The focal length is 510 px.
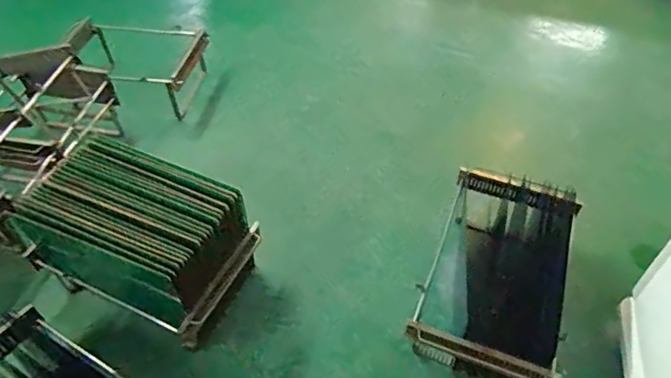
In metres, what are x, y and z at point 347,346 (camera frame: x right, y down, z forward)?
(0.039, 0.501, 1.635)

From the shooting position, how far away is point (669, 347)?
141.4 cm

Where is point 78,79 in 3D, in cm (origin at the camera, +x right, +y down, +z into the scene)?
(-108.1, -46.2, 220.4)

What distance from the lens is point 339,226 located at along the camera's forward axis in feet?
6.342

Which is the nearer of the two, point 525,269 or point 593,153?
point 525,269

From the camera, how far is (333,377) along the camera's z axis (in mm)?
1552

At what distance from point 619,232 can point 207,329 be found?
2.090 metres

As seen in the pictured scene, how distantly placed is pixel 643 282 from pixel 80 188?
180.1cm

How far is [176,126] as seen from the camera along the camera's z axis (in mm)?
2565

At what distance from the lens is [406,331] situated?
1546 mm

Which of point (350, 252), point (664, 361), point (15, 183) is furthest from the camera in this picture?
point (15, 183)

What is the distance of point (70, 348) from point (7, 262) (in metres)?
0.430

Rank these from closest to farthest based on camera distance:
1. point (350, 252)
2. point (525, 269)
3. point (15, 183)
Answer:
point (525, 269)
point (350, 252)
point (15, 183)

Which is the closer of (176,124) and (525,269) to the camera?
(525,269)

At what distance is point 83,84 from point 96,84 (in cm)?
5.3

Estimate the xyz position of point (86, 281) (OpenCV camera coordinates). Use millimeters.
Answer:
(-858, 318, 1801)

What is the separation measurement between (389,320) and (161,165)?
903 millimetres

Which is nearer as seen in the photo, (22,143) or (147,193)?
(147,193)

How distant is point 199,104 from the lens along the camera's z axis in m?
2.609

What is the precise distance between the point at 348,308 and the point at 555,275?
679 millimetres

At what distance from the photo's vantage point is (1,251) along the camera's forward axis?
1.741 metres

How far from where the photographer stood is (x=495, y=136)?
8.807 ft

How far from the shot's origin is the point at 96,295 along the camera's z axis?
1807 millimetres
